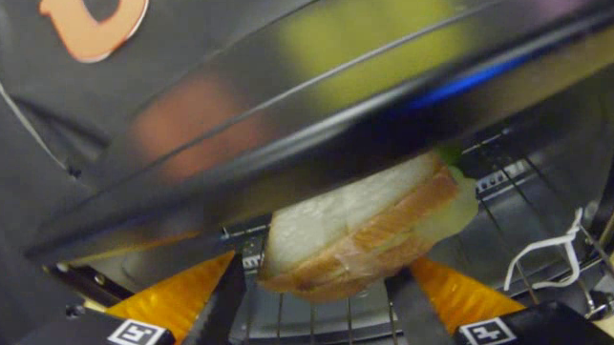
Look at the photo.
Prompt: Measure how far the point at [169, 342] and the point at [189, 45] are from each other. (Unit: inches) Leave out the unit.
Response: 24

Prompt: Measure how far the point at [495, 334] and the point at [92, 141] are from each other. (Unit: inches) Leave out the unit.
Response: 32

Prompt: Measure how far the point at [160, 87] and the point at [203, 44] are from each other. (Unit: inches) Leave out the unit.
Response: 6

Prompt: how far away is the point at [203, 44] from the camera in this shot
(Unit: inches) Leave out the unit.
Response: 21

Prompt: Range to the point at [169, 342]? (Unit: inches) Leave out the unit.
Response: 3

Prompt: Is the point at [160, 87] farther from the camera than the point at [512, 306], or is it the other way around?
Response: point at [160, 87]

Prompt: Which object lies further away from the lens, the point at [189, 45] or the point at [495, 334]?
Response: point at [189, 45]

